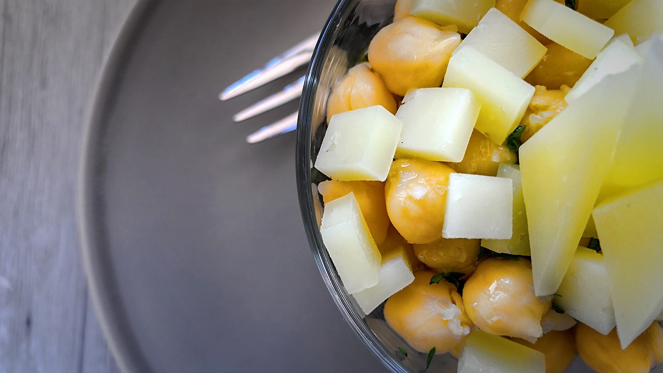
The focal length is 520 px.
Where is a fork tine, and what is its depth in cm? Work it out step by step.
Location: (273, 68)
Edges: (220, 99), (318, 36)
Size in pixels = √((318 − 220)² + (99 − 36)²) = 117 px
Physical size ≈ 2.3 cm
Distance = focal length × physical size / size in pixels = 520 × 2.3 / 117 = 10.2 cm
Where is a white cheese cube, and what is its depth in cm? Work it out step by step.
Location: (351, 244)
Edges: (336, 199), (364, 288)
Size in pixels = √((364 − 336)² + (288 − 199)²) = 93 px
Physical size ≈ 1.3 cm
Distance = focal length × physical size / size in pixels = 520 × 1.3 / 93 = 7.3 cm
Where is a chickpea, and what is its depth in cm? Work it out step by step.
Location: (412, 54)
Edges: (371, 65), (459, 41)
Size in pixels = √((459 − 371)² + (65 − 41)²) = 91 px
Physical size ≈ 1.3 cm
Distance = focal length × physical size / size in pixels = 520 × 1.3 / 91 = 7.4 cm
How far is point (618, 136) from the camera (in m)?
0.06
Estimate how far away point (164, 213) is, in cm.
10.5
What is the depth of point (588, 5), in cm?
7.6
